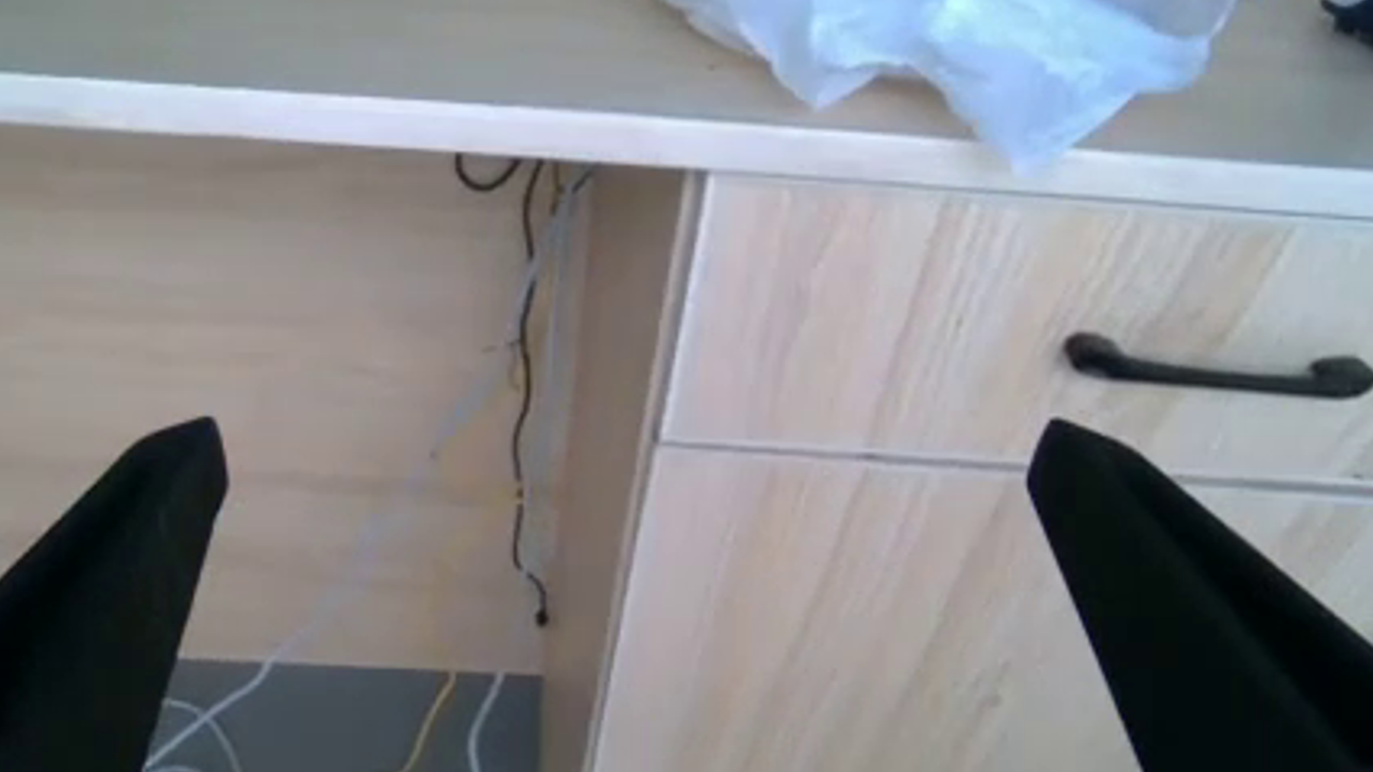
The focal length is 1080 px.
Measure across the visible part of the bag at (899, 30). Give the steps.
Real size ≈ 19.7 cm
Endpoints: (702, 30), (1216, 30)
Size in pixels = 1216 − 702 = 514 px
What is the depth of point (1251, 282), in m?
0.436
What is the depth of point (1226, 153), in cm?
40.2
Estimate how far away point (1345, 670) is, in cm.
9.2
